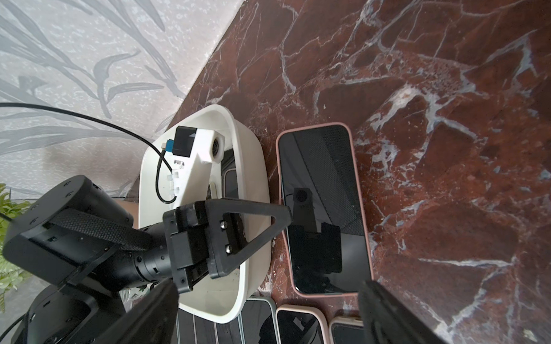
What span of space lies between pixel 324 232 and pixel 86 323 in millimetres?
224

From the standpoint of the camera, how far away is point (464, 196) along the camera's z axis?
0.18 m

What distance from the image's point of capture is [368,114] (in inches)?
9.37

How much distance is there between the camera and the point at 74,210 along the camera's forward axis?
15.9cm

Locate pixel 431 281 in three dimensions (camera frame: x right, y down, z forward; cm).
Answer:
(14.2, 9.3, 19.6)

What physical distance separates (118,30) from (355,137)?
0.47 m

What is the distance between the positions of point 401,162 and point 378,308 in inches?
6.62

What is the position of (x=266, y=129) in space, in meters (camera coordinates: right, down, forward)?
(-0.016, -0.064, 0.336)

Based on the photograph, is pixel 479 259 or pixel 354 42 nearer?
pixel 479 259

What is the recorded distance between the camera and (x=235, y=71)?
39.3cm

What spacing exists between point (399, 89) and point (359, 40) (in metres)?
0.08

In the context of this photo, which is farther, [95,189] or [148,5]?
[148,5]

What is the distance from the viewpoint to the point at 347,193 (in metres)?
0.20

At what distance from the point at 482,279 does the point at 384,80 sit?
0.618ft

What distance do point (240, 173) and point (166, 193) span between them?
33.0 cm

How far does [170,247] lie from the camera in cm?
17.2

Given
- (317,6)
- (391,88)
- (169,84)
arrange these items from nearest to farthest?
(391,88) < (317,6) < (169,84)

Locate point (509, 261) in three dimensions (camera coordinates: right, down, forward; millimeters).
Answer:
(179, 64, 167)

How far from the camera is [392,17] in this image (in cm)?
22.7

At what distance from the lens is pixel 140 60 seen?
0.45 m

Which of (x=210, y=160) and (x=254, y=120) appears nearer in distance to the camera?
(x=210, y=160)

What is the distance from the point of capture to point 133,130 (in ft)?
1.96

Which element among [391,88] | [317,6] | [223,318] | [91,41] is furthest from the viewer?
[91,41]
